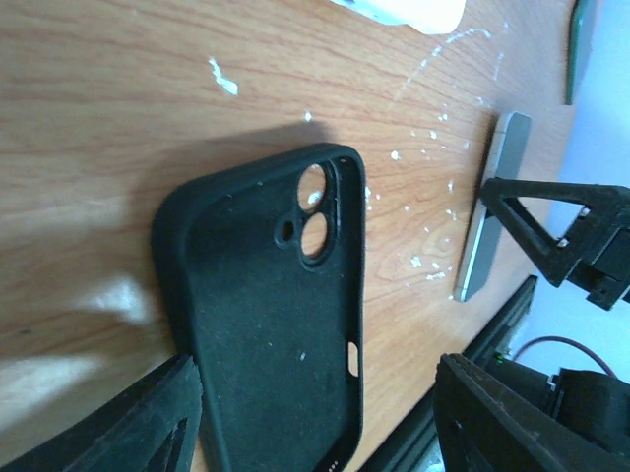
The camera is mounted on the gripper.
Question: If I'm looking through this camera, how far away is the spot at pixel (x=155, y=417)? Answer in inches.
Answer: 2.8 inches.

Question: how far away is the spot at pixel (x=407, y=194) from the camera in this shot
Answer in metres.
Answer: 0.190 metres.

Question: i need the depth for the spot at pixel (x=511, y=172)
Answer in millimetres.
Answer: 312 millimetres.

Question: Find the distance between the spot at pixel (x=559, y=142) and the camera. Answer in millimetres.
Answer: 532 millimetres.

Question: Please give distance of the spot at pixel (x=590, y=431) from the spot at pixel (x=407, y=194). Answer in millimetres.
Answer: 325 millimetres.

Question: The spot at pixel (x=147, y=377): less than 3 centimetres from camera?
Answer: Nope.

